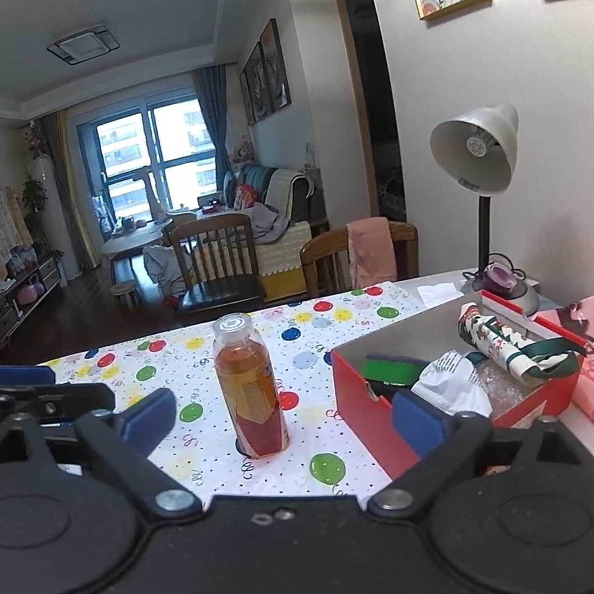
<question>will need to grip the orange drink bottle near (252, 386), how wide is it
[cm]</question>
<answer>Approximately 6.3 cm.</answer>
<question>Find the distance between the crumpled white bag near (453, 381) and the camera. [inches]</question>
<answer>Depth: 12.3 in.</answer>
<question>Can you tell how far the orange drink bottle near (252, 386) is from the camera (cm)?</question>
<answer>The depth is 41.0 cm.</answer>
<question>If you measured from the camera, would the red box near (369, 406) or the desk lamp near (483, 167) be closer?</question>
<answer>The closer one is the red box.</answer>
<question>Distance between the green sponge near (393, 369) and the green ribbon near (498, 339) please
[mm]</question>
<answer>~131 mm</answer>
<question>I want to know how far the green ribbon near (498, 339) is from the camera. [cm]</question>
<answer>About 37.8 cm from the camera.</answer>
